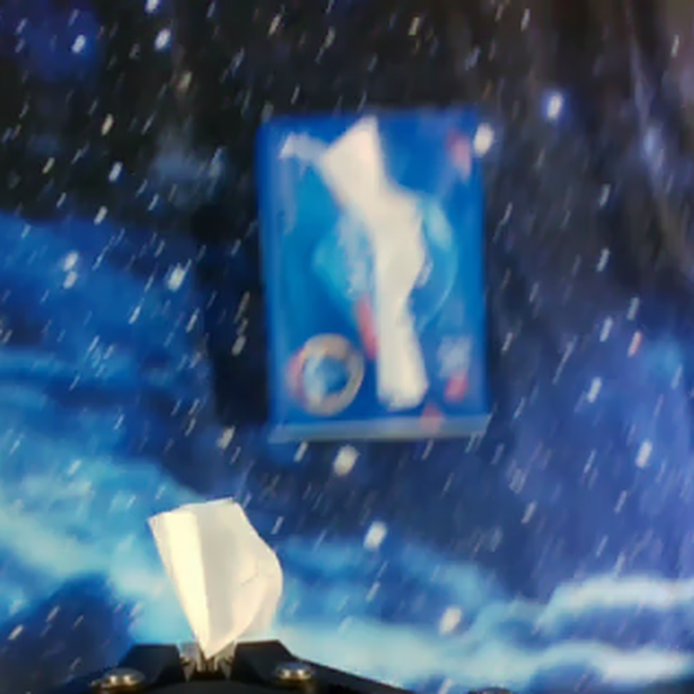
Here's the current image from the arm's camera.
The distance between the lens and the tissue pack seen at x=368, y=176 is forty-one centimetres.
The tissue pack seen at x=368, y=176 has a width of nine centimetres.
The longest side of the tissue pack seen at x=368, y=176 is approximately fourteen centimetres.
